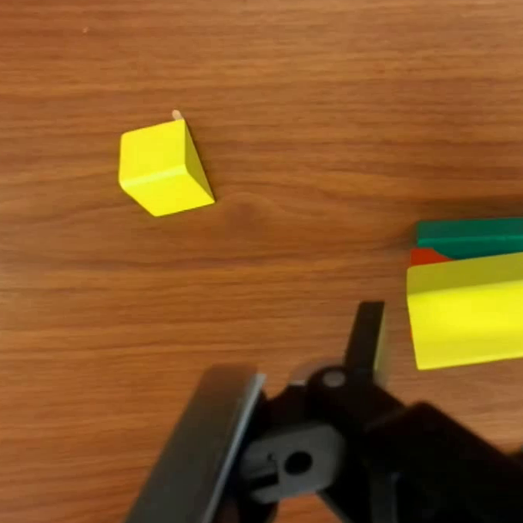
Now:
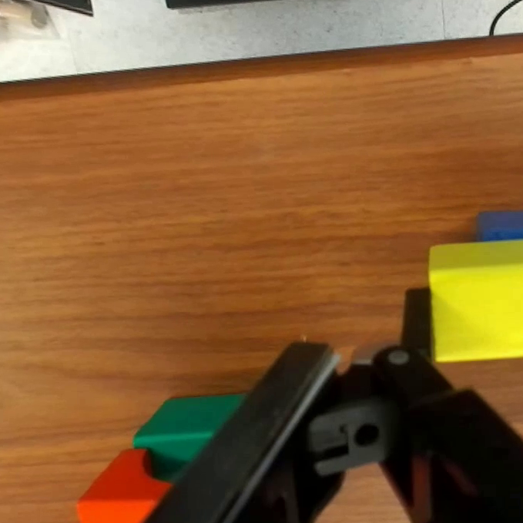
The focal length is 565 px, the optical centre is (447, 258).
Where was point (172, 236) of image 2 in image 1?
[446, 67]
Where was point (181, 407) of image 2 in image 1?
[442, 223]
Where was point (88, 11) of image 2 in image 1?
out of view
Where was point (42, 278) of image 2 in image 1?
[321, 102]
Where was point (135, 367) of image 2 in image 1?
[392, 191]
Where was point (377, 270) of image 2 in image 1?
out of view
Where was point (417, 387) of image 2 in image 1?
on the gripper
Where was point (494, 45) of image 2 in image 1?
out of view
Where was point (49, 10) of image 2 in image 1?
out of view
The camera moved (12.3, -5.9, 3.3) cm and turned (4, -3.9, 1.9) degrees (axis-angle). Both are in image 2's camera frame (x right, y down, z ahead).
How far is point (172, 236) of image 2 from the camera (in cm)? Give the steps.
Match in image 1: (446, 67)
Lens distortion: small
Without the rotation = (446, 67) rotated by (-4, 3.9, -1.9) degrees = (479, 109)
Disparity in x = 479 - 172 = 307 px
Pixels from centre = 479 - 447 = 32 px
Depth = (focal length * move right - pixels from centre * move ahead) / disparity = (565 * 12.3 - 32 * 3.3) / 307 = (6949.5 - 105.6) / 307 = 6843.9 / 307 = 22.3 cm
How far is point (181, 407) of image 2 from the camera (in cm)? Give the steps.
Match in image 1: (442, 223)
Lens distortion: small
Without the rotation = (442, 223) rotated by (-4, 3.9, -1.9) degrees = (480, 262)
Disparity in x = 480 - 181 = 299 px
Pixels from centre = 480 - 447 = 33 px
Depth = (focal length * move right - pixels from centre * move ahead) / disparity = (565 * 12.3 - 33 * 3.3) / 299 = (6949.5 - 108.9) / 299 = 6840.6 / 299 = 22.9 cm
